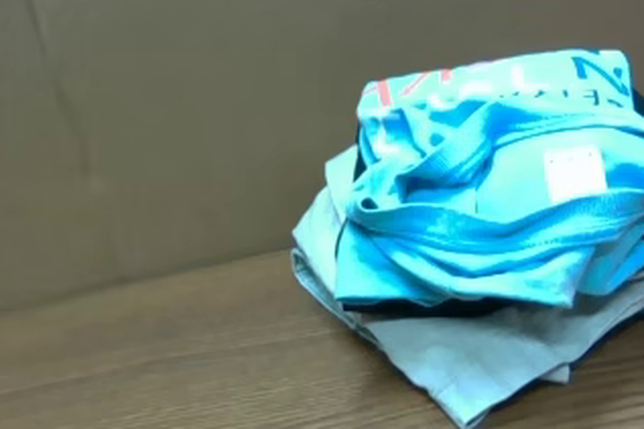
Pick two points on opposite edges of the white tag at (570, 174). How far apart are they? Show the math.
Real span: about 2.8 cm
Opposite edges: (545, 178), (603, 169)
Span in pixels = sqrt((603 - 545)^2 + (178 - 169)^2) = 59 px
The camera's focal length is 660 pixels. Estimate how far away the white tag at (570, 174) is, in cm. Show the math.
Distance from the camera = focal length * real span / span in pixels = 660 * 2.8 / 59 = 31.3 cm
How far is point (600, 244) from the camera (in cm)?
33.2
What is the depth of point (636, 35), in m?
0.561
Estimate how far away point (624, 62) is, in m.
0.405
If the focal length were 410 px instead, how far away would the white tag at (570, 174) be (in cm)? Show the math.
Distance from the camera = focal length * real span / span in pixels = 410 * 2.8 / 59 = 19.5 cm
